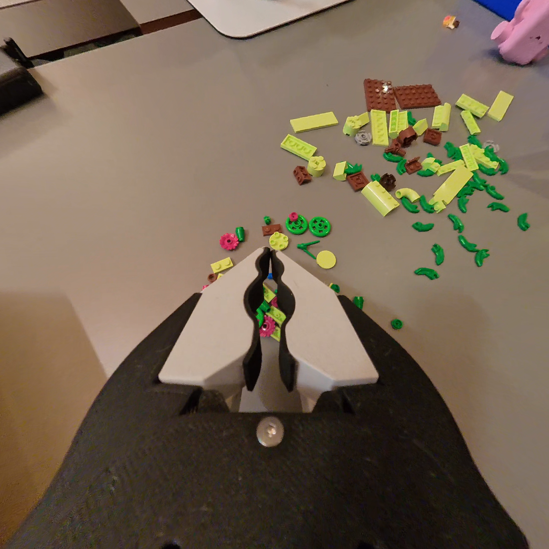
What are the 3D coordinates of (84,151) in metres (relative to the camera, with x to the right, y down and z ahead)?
(-0.173, -0.112, 0.210)

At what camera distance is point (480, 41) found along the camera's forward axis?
309mm

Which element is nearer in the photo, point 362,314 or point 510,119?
point 362,314

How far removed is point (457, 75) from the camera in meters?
0.283

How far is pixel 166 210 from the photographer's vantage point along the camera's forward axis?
197 mm

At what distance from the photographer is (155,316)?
168 mm

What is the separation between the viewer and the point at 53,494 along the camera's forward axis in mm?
44

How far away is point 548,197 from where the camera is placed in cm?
23.0

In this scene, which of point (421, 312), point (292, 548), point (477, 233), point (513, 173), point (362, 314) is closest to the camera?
point (292, 548)

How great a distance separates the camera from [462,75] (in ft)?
0.932

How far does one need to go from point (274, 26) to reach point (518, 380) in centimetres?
44.1

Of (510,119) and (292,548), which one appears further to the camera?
(510,119)

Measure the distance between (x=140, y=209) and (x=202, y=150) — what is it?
82mm

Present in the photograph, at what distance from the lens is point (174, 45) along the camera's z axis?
0.265 meters

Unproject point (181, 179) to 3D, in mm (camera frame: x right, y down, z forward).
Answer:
(-84, -85, 208)

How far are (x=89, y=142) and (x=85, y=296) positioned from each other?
5.88 inches

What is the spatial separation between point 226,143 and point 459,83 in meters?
0.294

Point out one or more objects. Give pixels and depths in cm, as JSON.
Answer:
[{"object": "lime round plate", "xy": [278, 240], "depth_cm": 19.2}, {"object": "magenta flower", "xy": [228, 240], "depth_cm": 18.9}]
